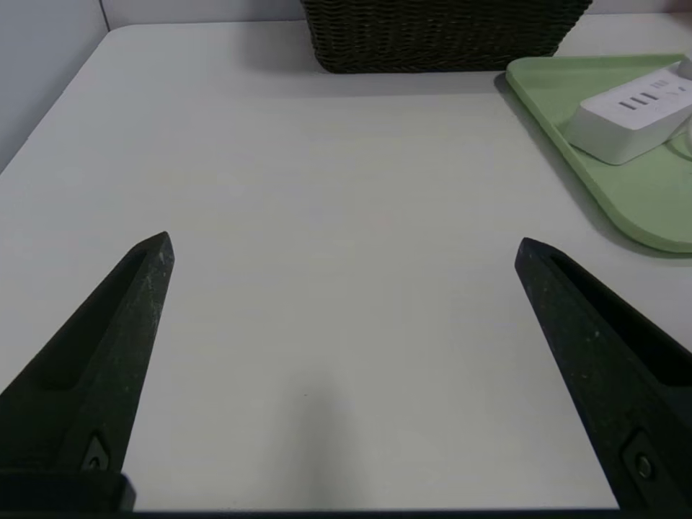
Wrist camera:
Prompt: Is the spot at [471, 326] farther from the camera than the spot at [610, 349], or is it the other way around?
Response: the spot at [471, 326]

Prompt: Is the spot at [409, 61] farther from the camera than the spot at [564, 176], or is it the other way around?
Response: the spot at [409, 61]

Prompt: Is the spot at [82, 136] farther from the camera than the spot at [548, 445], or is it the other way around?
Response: the spot at [82, 136]

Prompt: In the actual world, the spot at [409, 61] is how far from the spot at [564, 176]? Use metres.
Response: ~0.198 meters

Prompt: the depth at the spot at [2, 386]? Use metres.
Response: ~0.209 meters

